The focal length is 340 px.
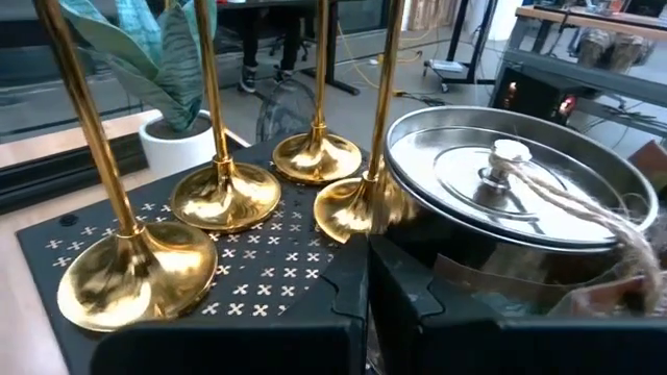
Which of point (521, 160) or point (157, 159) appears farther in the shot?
point (157, 159)

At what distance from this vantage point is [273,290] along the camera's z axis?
0.546 ft

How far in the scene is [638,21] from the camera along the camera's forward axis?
2041 mm

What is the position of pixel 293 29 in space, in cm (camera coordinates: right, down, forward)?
(-41.9, -141.5, 300.5)

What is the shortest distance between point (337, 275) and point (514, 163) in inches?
2.40

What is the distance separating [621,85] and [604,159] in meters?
2.711

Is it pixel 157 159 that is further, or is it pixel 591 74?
pixel 591 74

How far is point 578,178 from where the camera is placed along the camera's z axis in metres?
0.109

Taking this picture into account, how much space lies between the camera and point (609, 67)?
96.57 inches

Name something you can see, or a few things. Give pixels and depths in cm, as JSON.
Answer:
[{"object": "silver tin", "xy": [512, 188], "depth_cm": 9.6}]

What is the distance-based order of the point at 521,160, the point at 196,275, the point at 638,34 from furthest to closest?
1. the point at 638,34
2. the point at 196,275
3. the point at 521,160

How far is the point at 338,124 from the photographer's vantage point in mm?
2501

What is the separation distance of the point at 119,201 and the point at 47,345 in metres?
0.230

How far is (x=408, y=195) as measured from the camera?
0.307 ft

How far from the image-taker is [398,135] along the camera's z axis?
0.368 ft

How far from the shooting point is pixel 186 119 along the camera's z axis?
0.405 m

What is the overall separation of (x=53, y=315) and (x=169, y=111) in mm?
290

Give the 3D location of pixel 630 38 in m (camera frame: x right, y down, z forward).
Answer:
(2.042, -1.059, 2.364)
